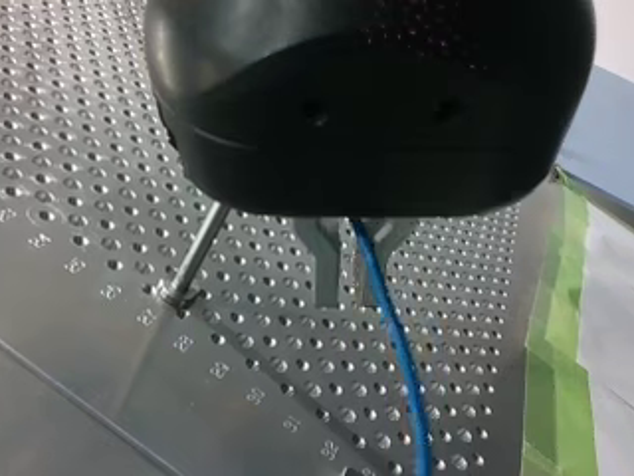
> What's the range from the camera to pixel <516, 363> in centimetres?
39.2 cm
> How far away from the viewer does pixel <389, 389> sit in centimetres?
31.1 cm
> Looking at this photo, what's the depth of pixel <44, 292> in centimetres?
25.0 cm
